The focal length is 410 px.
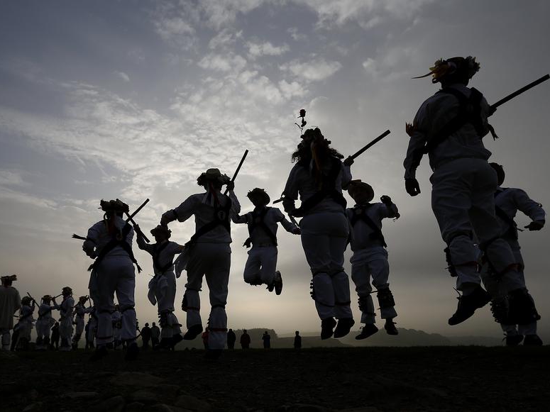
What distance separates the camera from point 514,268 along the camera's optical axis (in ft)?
15.3

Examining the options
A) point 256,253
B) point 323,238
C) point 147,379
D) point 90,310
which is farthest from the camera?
point 90,310

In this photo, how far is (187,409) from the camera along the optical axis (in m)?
3.21

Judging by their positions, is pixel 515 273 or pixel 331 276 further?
pixel 331 276

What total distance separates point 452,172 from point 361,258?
15.1 ft

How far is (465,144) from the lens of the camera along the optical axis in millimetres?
4827

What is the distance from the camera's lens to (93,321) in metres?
20.2

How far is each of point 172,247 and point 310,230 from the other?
648 cm

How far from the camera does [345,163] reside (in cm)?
790

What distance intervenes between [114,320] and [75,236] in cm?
1351

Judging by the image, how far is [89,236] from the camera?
7.16 m

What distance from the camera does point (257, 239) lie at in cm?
1038

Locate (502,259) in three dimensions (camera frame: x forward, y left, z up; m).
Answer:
(4.76, -2.56, -0.61)

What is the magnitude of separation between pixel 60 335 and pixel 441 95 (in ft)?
77.7

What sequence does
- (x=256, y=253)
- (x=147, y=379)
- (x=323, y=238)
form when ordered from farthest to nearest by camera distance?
(x=256, y=253) → (x=323, y=238) → (x=147, y=379)

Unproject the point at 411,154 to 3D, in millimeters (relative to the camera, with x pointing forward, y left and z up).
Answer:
(5030, -1646, 615)

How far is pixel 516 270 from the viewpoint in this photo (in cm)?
469

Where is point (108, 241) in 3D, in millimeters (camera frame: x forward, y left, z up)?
(7303, 2998, -639)

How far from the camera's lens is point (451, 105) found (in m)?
4.92

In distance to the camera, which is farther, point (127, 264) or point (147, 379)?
point (127, 264)

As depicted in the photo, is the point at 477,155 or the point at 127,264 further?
the point at 127,264

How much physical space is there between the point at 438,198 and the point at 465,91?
4.72 ft

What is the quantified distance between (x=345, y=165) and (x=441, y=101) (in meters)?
2.93
